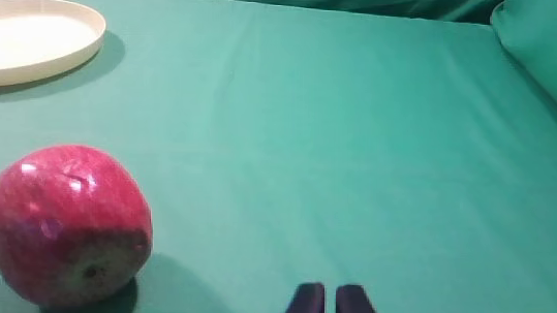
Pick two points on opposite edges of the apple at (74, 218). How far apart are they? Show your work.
True span ≈ 8.0 cm
Edge pixels: (74, 145), (74, 306)
Apparent span = 306 - 145 = 161 px
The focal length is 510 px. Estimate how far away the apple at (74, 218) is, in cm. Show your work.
Distance = focal length · true span / apparent span = 510 · 8.0 / 161 = 25.3 cm
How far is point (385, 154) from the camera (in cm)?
41.1
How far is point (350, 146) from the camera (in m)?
0.418
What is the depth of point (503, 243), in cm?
33.8
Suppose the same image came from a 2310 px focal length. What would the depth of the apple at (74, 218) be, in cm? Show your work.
Distance = focal length · true span / apparent span = 2310 · 8.0 / 161 = 114.8 cm
